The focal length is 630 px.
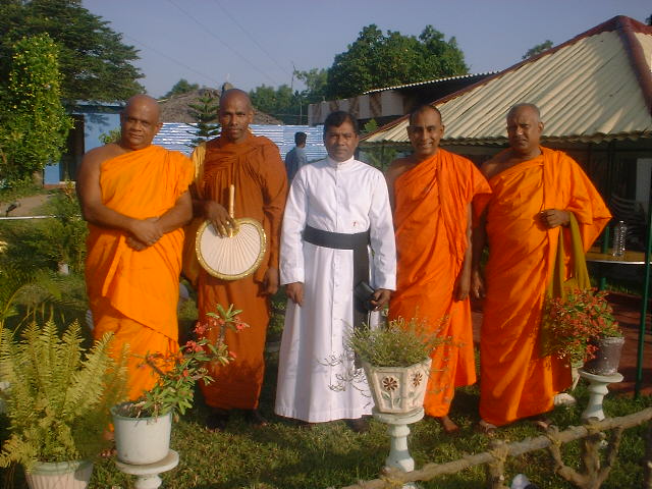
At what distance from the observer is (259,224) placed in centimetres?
406

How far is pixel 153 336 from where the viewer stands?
3.87 metres

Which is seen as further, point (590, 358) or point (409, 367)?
point (590, 358)

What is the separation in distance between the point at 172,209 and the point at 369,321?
1.48 meters

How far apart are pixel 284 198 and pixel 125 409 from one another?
1.93 meters

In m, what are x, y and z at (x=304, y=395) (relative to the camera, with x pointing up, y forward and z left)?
(-1.00, 4.14, 0.14)

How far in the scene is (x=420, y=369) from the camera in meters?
2.88

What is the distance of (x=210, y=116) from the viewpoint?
55.7ft

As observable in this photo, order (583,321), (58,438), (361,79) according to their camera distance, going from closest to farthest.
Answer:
(58,438) < (583,321) < (361,79)

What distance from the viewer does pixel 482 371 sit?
14.3 feet

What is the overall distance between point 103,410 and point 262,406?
1995 mm

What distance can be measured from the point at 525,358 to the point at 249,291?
1.89 m

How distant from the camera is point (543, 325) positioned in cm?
413

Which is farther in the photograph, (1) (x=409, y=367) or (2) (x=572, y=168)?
(2) (x=572, y=168)

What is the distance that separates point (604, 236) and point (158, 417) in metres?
6.38

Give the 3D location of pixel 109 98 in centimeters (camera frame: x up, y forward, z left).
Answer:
(616, 2638, 911)

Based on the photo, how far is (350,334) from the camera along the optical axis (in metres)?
3.79

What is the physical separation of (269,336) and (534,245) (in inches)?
123

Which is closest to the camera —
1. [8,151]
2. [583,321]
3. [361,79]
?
[583,321]

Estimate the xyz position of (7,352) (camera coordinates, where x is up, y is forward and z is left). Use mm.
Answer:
(-520, 3004, 1527)

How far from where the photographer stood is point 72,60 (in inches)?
1011

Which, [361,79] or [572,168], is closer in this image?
[572,168]

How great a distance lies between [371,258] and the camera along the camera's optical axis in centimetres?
436
